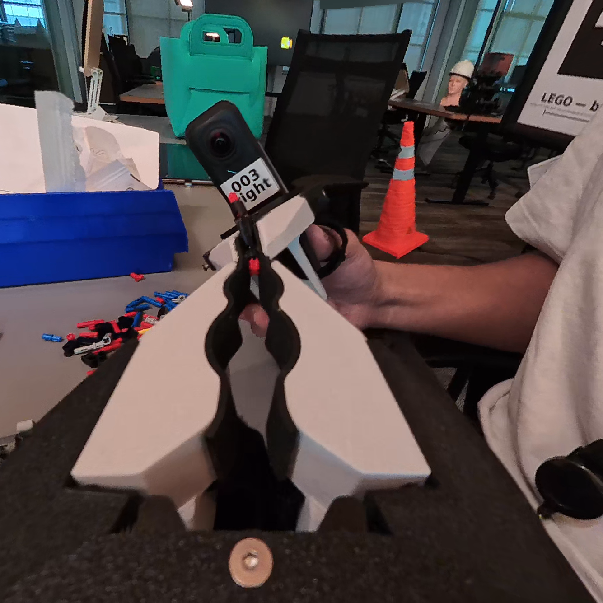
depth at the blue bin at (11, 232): 322 mm
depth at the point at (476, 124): 3301 mm
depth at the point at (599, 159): 315 mm
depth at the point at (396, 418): 78 mm
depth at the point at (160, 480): 61 mm
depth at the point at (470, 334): 360 mm
